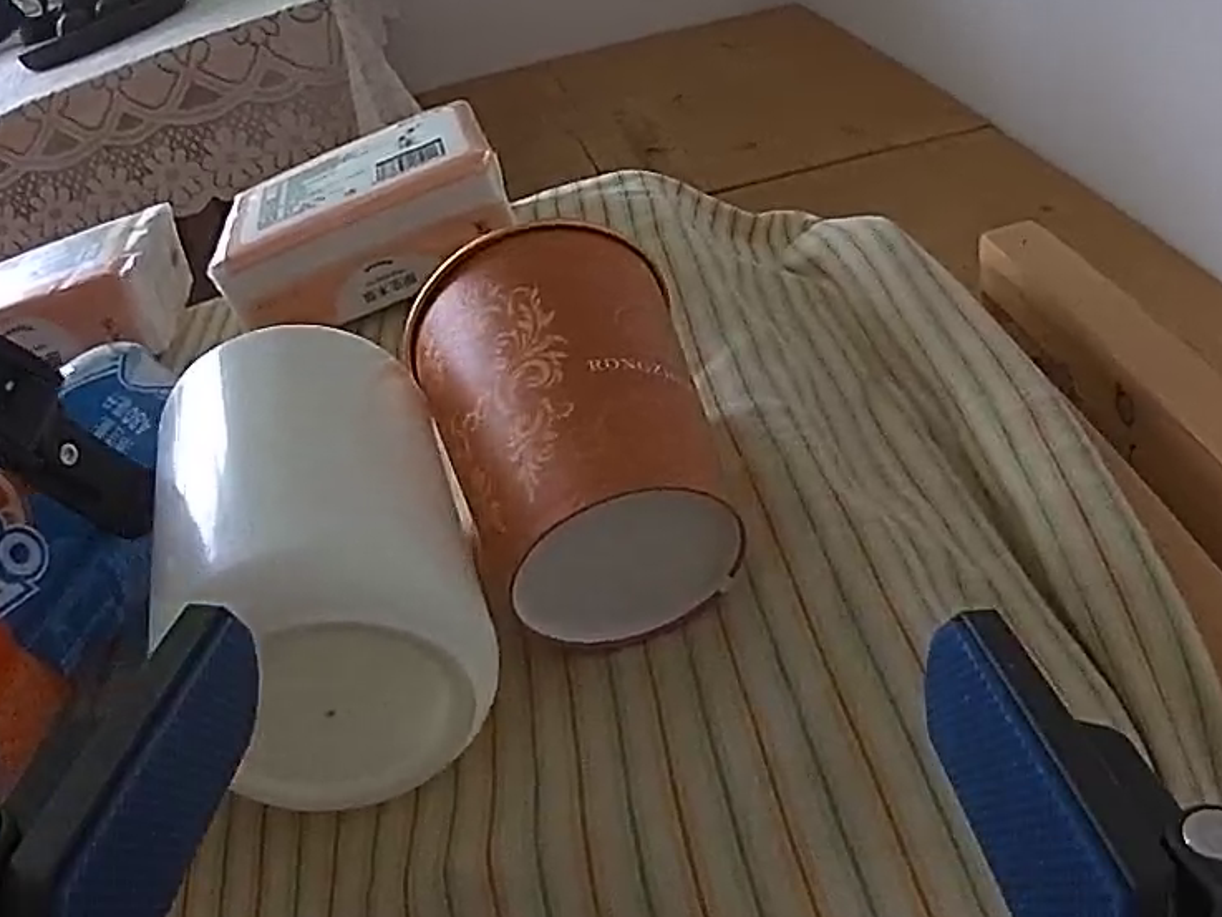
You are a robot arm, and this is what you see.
Does the white cup near (x=310, y=514) fall inside the left half of the frame?

yes

If the orange paper cup near (x=549, y=365) were packed so it is in the same image column as the white cup near (x=310, y=514), would that mean pushing it right?

no

